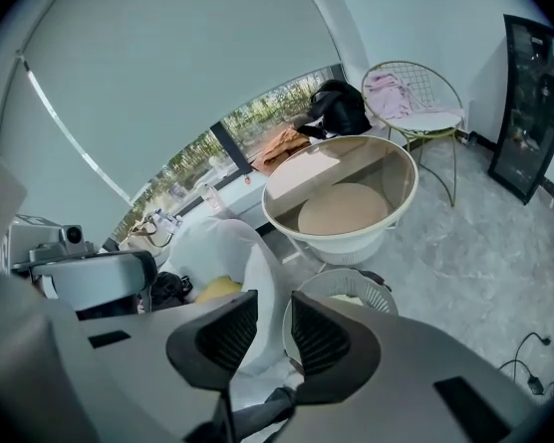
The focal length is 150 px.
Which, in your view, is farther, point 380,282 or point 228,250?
point 228,250

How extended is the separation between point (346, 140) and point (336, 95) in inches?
9.77

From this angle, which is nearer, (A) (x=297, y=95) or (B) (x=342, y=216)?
(B) (x=342, y=216)

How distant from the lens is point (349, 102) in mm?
628

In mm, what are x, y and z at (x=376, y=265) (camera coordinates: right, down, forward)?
(492, 219, 659)

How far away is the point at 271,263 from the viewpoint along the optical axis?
58.5cm

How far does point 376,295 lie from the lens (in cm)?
41.2

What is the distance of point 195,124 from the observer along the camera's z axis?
0.711 meters

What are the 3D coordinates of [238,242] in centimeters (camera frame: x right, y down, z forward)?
(-16.7, 9.2, 64.0)

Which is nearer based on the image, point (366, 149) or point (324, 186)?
point (366, 149)

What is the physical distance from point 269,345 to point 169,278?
714 millimetres

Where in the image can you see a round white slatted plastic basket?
(391, 311)

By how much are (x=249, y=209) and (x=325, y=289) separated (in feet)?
2.171

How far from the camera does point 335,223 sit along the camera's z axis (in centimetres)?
72.2

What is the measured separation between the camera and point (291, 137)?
2.631 ft

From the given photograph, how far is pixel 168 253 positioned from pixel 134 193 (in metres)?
0.522

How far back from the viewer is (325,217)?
2.519ft

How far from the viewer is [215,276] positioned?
0.835m

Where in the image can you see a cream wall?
(356,22)
